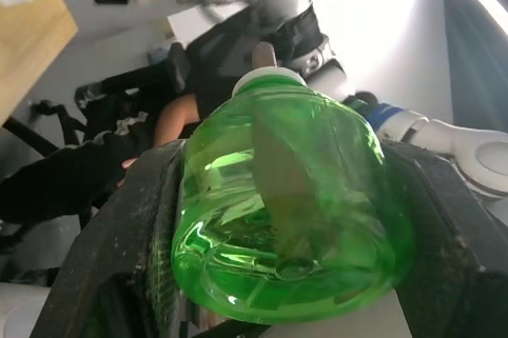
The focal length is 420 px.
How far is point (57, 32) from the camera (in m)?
0.517
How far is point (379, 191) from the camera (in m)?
0.074
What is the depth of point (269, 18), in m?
0.392
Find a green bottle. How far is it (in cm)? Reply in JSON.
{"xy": [293, 233], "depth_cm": 7.2}
